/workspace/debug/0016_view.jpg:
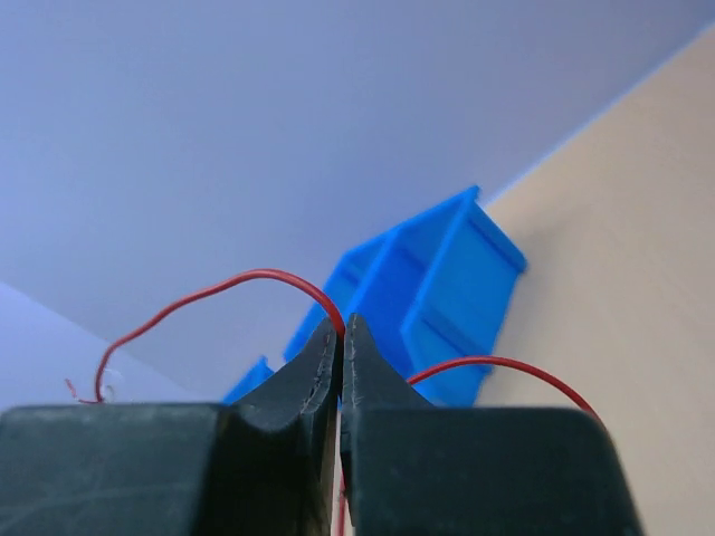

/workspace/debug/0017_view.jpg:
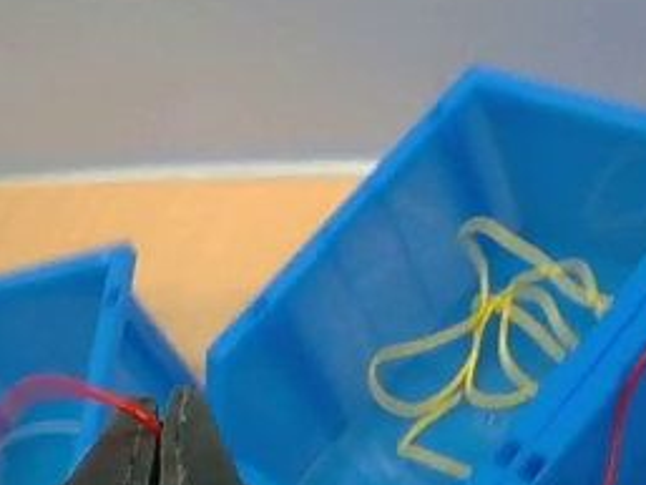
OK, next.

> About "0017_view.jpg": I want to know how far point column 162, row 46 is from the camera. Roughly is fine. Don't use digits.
sixty-four centimetres
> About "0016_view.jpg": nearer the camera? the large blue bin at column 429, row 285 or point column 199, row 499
point column 199, row 499
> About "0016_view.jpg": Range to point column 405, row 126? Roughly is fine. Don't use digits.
sixty-six centimetres
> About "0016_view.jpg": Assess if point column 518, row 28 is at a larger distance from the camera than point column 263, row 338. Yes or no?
no
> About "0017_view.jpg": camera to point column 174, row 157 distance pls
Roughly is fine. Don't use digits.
seventy-three centimetres
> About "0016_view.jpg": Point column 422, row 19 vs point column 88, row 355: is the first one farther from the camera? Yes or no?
no
